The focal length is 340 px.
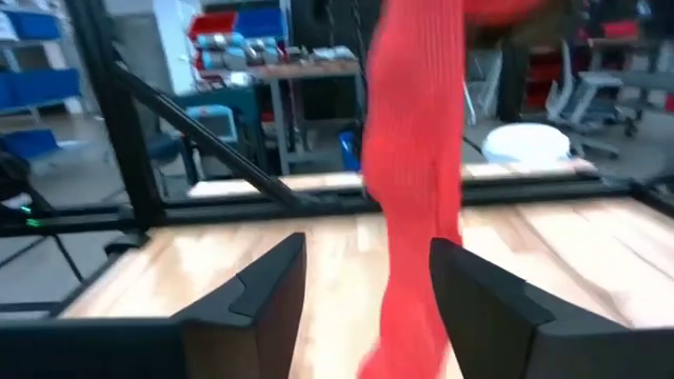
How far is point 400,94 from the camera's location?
126 mm

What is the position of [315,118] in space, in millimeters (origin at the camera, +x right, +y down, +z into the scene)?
(-208, -626, 2951)

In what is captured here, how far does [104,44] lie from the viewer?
41.8 cm

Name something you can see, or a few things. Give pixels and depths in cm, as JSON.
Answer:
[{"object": "strip", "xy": [416, 200], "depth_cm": 13.2}]

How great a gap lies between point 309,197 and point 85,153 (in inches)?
159.55

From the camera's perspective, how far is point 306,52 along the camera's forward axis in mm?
2320

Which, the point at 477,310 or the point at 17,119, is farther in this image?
the point at 17,119

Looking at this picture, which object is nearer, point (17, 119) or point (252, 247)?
point (252, 247)

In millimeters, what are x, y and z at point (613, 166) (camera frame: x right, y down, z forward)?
(2077, -180, 2548)

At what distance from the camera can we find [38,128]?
3.309 meters

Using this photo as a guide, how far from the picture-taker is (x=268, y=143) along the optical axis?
237.1 cm

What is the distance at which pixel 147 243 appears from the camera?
0.479 meters

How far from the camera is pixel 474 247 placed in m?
0.410

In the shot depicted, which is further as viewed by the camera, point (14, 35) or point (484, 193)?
point (14, 35)

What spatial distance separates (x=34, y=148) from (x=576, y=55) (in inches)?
207.39

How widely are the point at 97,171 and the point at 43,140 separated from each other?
0.657 meters

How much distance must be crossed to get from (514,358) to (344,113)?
296.6cm

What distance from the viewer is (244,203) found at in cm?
54.5
